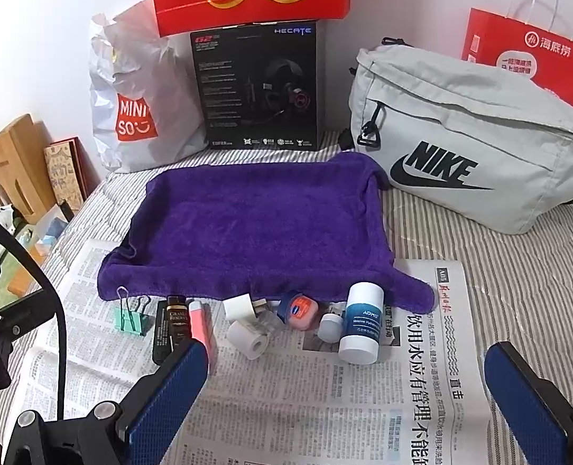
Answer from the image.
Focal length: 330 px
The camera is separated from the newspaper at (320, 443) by 23.1 centimeters.
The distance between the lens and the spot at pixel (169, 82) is 47.8 centimeters.
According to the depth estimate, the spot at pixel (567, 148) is 27.2 centimeters from the camera.
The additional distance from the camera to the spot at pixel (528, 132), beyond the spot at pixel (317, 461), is 8.1 centimeters.
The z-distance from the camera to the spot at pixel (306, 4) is 38.2 centimeters.
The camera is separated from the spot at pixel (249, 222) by 43.8 centimeters.
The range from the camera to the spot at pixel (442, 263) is 34.6 centimeters.
